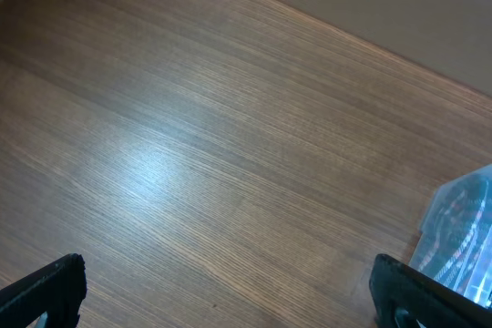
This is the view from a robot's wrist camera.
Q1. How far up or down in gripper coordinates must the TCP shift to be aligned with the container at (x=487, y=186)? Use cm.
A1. down by 6.3

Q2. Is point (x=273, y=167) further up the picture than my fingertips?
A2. yes

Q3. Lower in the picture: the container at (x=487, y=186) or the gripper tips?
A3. the gripper tips

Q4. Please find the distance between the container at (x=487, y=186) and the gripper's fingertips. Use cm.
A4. 29.2

